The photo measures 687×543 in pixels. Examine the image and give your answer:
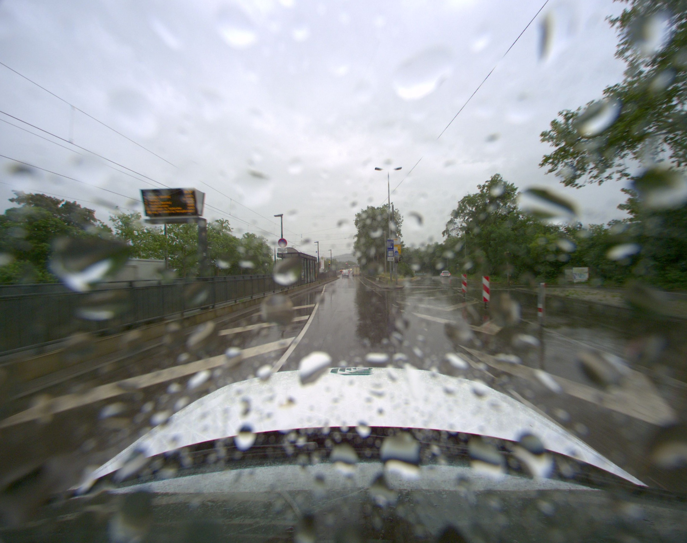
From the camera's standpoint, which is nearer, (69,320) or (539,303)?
(69,320)

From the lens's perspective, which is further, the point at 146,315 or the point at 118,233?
the point at 118,233

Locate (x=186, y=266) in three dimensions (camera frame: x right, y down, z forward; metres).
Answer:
(-30.01, -0.71, 47.63)

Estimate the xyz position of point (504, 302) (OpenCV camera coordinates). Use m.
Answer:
(5.95, 1.24, 9.81)

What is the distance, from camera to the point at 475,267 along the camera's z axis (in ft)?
131

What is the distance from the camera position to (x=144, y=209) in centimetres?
757

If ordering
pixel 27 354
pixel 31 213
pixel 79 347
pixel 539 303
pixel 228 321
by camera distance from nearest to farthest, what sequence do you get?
pixel 27 354, pixel 79 347, pixel 539 303, pixel 228 321, pixel 31 213

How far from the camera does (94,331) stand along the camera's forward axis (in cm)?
433

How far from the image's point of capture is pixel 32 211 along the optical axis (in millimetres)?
27651

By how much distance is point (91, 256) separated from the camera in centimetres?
3539

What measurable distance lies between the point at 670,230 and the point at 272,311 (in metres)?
24.5

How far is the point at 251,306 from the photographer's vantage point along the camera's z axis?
10234 mm

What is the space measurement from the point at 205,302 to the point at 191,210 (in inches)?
107

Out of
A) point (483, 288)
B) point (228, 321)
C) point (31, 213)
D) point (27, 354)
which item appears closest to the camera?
point (27, 354)

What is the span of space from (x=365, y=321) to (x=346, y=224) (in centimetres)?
1503

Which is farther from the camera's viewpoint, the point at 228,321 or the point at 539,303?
the point at 228,321

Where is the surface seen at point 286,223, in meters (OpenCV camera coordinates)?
(-3.85, -2.83, 16.06)

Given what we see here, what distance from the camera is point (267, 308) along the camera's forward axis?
10692 mm

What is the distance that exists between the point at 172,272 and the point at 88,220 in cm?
2792

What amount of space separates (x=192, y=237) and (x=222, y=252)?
10570mm

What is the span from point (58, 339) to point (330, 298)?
174 feet

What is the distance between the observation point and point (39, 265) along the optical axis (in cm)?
2888

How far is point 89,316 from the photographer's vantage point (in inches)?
166
